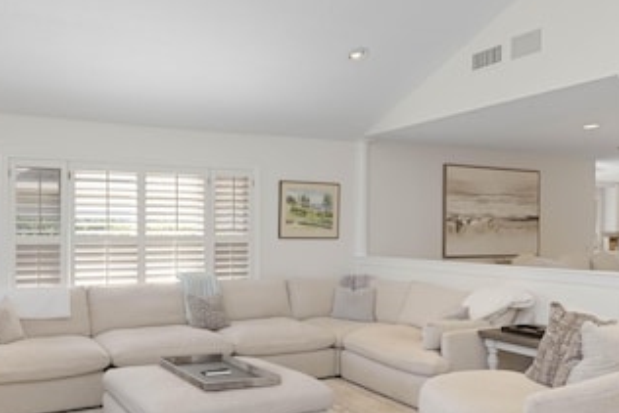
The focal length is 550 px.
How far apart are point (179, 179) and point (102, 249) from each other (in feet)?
3.44

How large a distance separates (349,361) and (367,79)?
2.56m

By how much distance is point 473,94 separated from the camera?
16.6 ft

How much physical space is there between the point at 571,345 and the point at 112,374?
2582mm

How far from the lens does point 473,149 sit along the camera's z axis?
23.7ft

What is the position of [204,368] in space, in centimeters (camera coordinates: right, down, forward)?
(-67, 103, 337)

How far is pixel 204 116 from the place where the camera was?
5.31 m

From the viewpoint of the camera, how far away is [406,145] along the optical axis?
6.83m

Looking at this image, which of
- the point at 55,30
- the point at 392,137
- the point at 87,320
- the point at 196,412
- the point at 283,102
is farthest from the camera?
the point at 392,137

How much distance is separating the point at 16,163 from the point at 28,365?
1912 mm

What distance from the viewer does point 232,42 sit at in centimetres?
430

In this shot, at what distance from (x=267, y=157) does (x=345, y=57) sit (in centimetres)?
157

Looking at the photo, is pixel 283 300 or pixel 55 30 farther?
pixel 283 300

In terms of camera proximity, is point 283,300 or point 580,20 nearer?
point 580,20

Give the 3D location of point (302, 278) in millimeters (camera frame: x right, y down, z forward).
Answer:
(-106, 786, 5902)

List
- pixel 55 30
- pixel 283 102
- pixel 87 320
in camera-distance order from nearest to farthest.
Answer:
pixel 55 30, pixel 87 320, pixel 283 102

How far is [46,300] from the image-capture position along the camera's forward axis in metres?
4.27

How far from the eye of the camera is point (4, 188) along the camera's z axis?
448 cm

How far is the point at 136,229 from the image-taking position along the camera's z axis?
16.9 ft

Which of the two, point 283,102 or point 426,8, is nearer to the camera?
point 426,8

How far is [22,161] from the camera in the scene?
458 centimetres

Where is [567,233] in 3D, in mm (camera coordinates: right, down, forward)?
(3425, 411, 8166)

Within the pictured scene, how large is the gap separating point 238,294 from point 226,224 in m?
0.79
